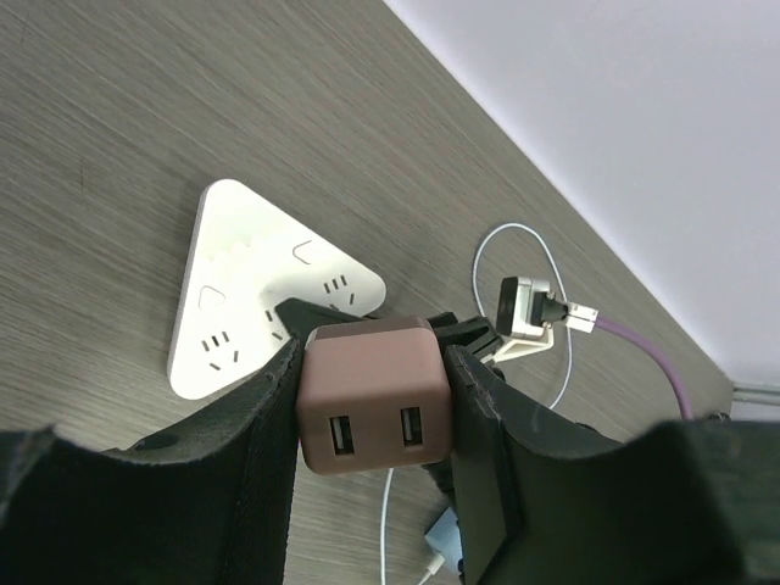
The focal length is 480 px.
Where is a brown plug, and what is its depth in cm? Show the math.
Position in the image: (366, 414)
Endpoints: (296, 404), (449, 387)
Apparent size = √((449 - 296)² + (404 - 387)²) = 154 px
Physical size ≈ 3.8 cm
Distance = focal length × physical size / apparent size = 480 × 3.8 / 154 = 11.8 cm
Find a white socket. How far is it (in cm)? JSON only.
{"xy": [226, 280], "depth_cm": 29.4}
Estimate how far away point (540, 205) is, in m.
0.544
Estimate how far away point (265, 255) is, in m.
0.304
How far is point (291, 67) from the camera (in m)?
0.369
